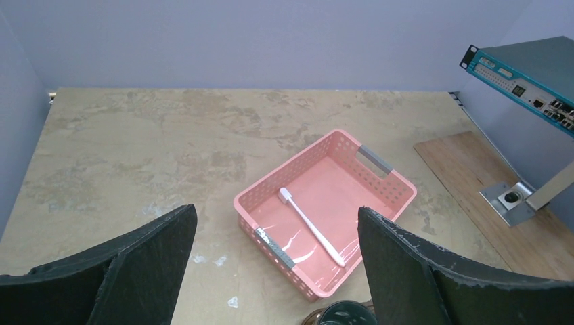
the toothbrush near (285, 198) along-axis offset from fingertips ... 0.248 metres
